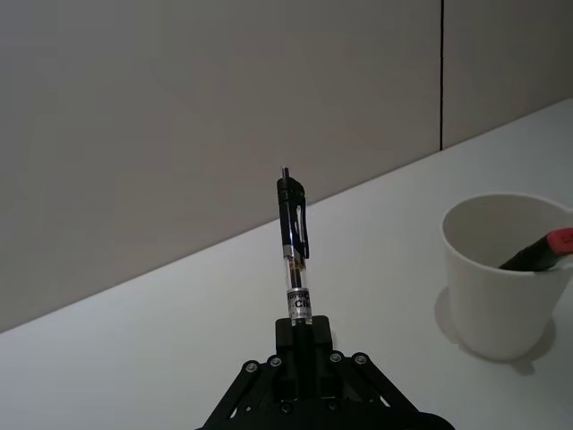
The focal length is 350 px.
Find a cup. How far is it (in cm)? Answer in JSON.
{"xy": [502, 308], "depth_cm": 23.3}
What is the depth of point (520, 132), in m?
0.567
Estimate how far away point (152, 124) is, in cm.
40.9
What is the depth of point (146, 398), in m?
0.308
